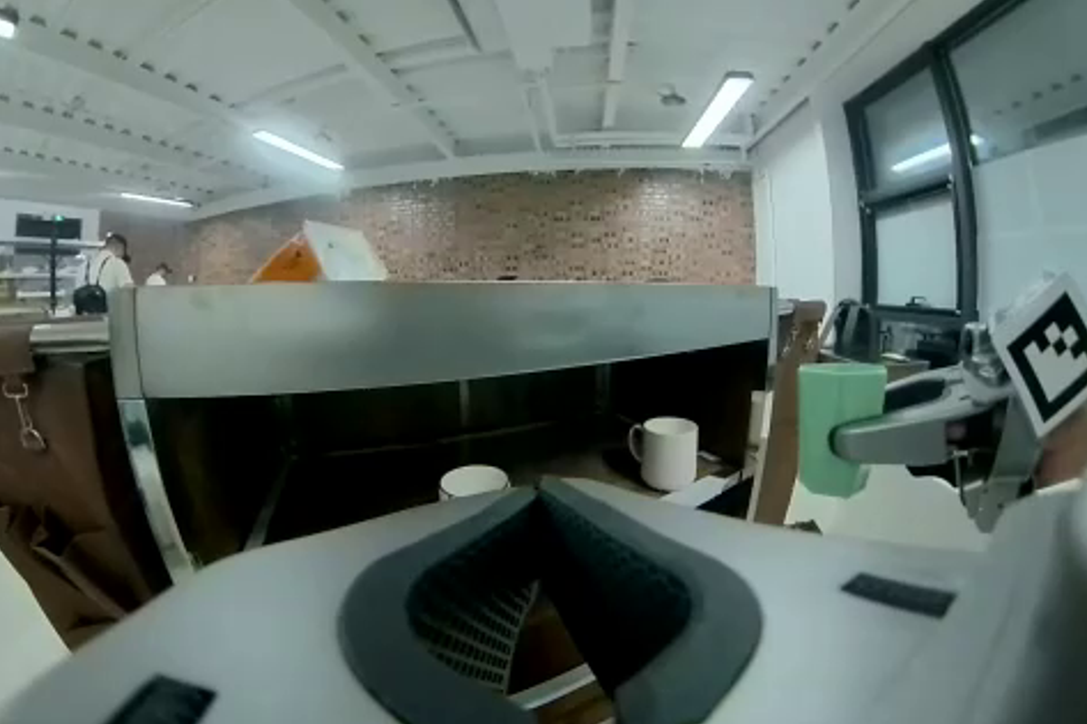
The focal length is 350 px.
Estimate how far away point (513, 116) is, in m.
3.26
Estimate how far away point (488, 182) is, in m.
3.82
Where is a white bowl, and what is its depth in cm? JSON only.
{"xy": [472, 481], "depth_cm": 37.1}
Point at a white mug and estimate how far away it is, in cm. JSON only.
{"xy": [667, 451], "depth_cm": 46.6}
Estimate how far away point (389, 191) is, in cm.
393.6
